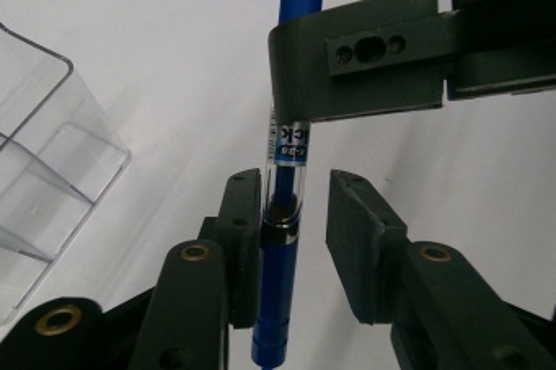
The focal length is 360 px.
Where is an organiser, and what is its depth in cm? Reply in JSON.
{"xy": [26, 157], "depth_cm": 15.7}
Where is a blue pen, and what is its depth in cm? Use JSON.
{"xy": [289, 134], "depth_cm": 8.8}
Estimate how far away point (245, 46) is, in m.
0.277
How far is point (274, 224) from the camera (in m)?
0.096
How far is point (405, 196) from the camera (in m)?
0.238
